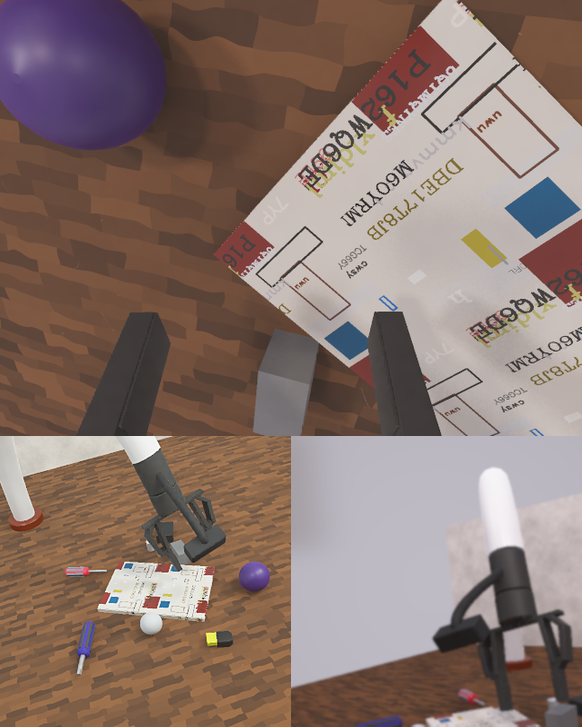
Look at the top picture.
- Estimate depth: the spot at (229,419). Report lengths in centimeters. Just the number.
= 25.0
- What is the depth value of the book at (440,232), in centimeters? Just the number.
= 15.1
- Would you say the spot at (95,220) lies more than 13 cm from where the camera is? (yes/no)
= yes
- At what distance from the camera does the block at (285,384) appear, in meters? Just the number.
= 0.180
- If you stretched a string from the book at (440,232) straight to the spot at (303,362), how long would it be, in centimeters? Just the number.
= 9.3
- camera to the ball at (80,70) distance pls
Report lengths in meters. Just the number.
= 0.113
